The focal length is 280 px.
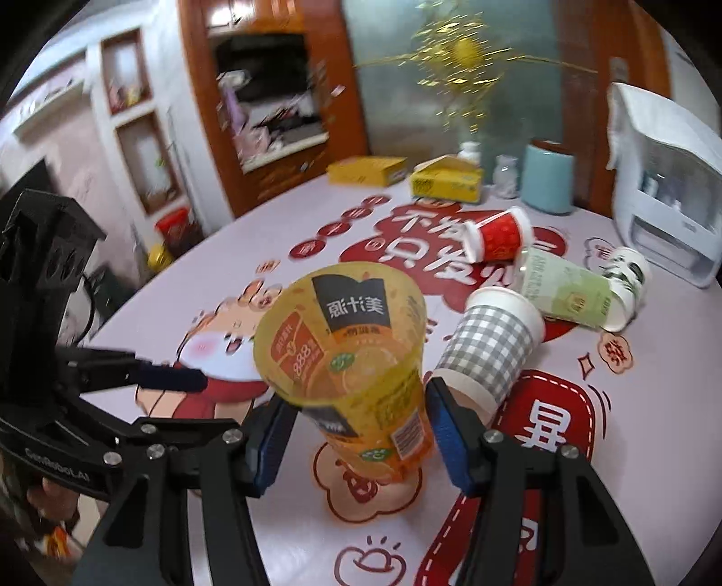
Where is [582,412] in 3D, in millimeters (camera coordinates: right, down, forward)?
(185, 86, 165)

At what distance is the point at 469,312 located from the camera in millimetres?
198

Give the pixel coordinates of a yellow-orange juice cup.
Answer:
[361, 374]

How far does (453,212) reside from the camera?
1.464ft

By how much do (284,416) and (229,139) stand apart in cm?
136.8

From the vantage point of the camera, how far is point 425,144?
1.997 ft

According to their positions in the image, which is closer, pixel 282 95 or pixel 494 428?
pixel 494 428

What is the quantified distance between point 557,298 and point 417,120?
0.601m

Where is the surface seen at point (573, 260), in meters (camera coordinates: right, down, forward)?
(0.304, -0.072, 0.306)

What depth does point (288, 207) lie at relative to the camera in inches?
23.10

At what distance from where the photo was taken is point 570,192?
0.373 metres

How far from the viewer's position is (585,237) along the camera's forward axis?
0.346 m

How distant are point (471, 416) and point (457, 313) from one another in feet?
0.640

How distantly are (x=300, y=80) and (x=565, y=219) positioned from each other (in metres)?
2.330

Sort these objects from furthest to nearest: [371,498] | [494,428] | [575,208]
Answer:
[575,208] → [494,428] → [371,498]

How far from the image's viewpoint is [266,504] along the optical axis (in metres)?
0.160

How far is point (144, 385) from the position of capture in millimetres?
141

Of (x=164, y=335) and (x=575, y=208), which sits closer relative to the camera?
(x=164, y=335)
